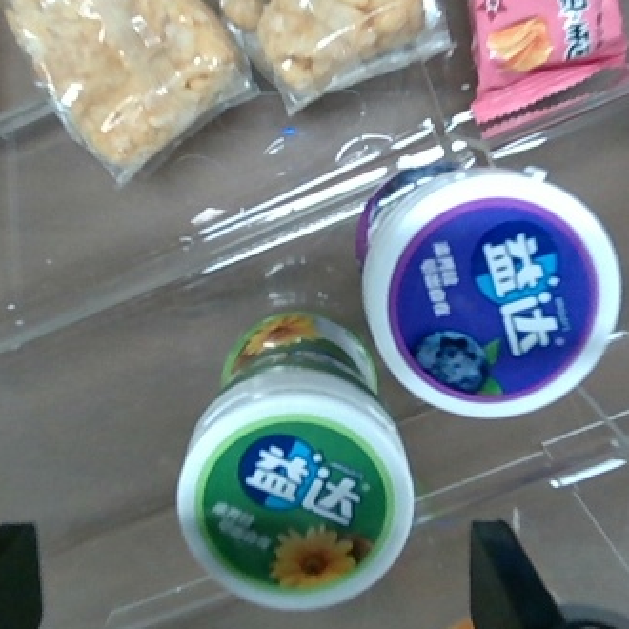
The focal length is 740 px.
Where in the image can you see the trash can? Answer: Not in view
